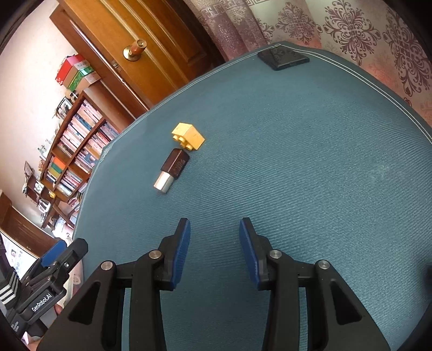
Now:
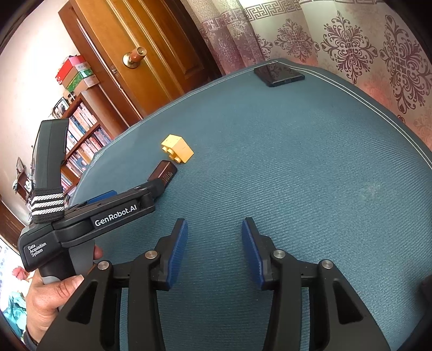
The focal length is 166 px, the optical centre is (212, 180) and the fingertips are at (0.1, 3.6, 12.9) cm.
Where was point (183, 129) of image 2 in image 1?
[193, 116]
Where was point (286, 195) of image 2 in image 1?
[299, 177]
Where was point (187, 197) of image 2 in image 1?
[201, 183]
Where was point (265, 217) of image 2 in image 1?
[280, 199]
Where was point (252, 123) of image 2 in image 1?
[262, 107]
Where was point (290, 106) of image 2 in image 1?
[297, 89]
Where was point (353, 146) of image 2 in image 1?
[361, 128]
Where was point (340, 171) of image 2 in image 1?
[350, 153]
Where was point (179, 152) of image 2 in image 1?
[190, 139]
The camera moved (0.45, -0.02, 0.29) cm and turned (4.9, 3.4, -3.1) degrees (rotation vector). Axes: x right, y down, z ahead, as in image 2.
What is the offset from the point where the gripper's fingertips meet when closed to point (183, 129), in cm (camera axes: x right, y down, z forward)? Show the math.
In image 1: (193, 116)
Lens distortion: small
Corrected for the turn = (193, 116) rotated by (-4.9, -3.4, 3.1) degrees = (187, 130)
Shift in x = 187 - 183 = 4 px, too small to triangulate
Depth ~ 29.5 cm
Right of the camera ~ -5.3 cm
Down from the camera ~ -9.5 cm
From the fingertips = (right, down, depth) - fingertips = (-5.3, -9.5, 29.5) - (0.1, 3.6, 12.9) = (-5.4, -13.1, 16.6) cm
Would the fingertips close on that exact spot? no
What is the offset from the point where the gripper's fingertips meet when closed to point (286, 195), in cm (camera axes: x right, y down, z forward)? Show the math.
In image 1: (299, 177)
Lens distortion: too large to triangulate
Depth ~ 12.6 cm
Right of the camera ~ 6.1 cm
Down from the camera ~ 1.3 cm
From the fingertips = (right, down, depth) - fingertips = (6.1, 1.3, 12.6) - (0.1, 3.6, 12.9) = (6.0, -2.3, -0.3) cm
Would the fingertips close on that exact spot? no
